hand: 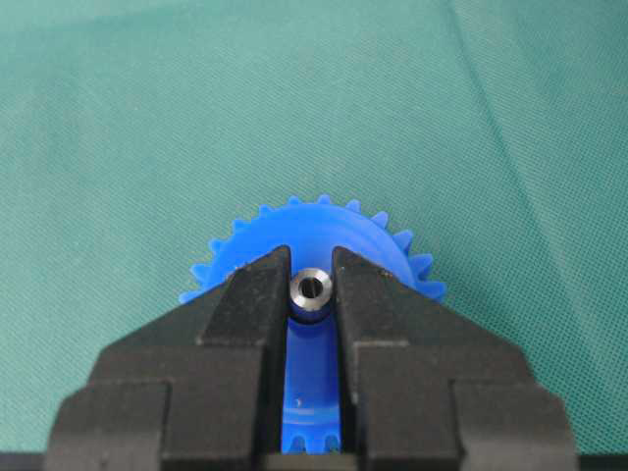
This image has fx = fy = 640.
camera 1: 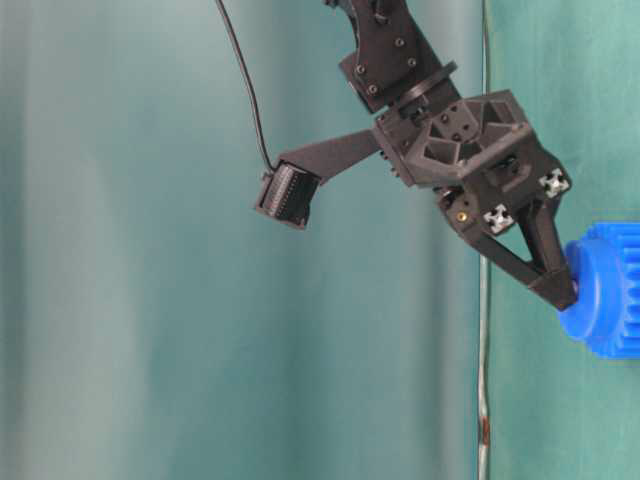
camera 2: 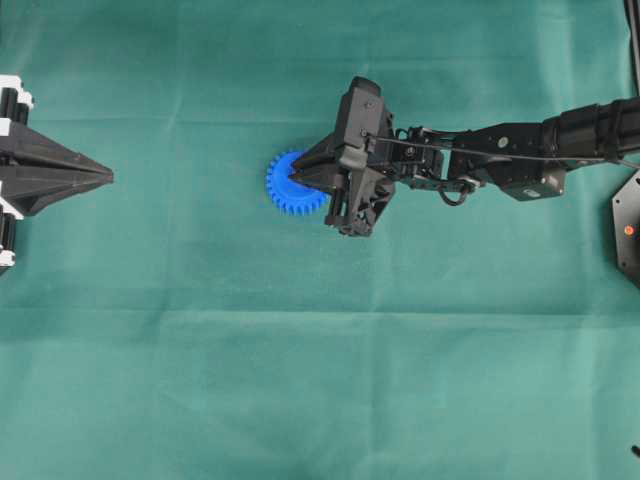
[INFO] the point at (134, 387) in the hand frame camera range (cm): 8.3
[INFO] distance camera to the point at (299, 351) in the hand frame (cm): 16.0
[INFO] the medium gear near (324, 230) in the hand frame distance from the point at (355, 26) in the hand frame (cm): 12.2
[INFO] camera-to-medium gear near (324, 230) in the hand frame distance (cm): 17.6
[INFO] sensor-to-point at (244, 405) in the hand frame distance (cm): 8.4
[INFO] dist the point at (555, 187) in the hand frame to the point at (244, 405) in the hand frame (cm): 17.6
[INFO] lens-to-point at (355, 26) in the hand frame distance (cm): 26.1
